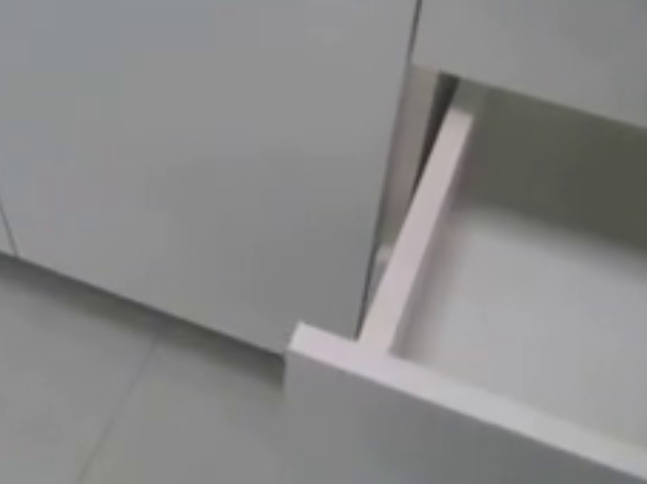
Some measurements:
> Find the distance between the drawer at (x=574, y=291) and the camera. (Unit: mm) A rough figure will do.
The camera is 744 mm from the drawer at (x=574, y=291).
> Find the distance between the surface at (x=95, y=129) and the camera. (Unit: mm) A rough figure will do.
The camera is 794 mm from the surface at (x=95, y=129).
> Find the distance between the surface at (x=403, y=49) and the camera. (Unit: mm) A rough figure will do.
The camera is 620 mm from the surface at (x=403, y=49).
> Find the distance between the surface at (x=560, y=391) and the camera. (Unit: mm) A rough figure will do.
The camera is 689 mm from the surface at (x=560, y=391).
